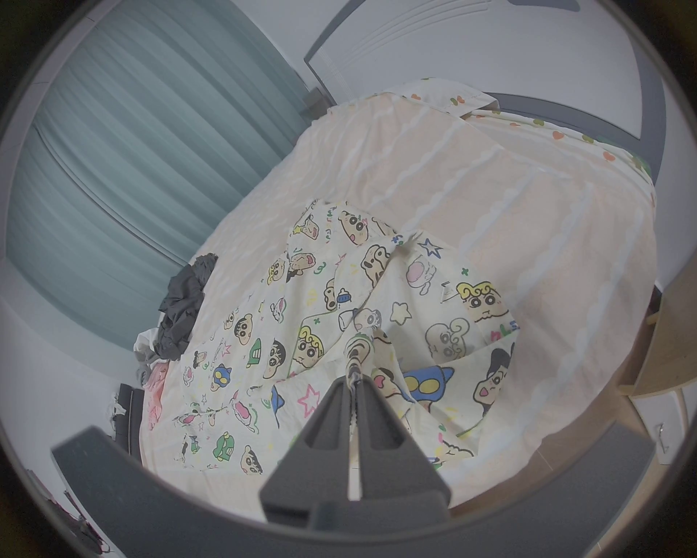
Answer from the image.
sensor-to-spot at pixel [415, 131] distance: 27.2 cm
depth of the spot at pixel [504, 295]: 13.5 cm
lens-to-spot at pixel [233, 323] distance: 33.5 cm
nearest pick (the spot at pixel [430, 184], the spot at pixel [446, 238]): the spot at pixel [446, 238]
